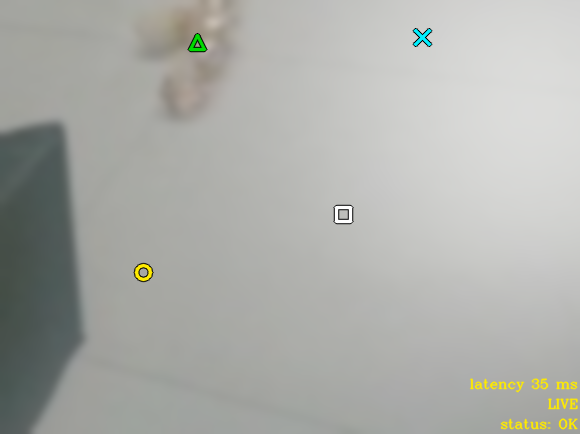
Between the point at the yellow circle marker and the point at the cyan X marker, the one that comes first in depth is the point at the yellow circle marker.
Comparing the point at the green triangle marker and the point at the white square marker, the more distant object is the point at the green triangle marker.
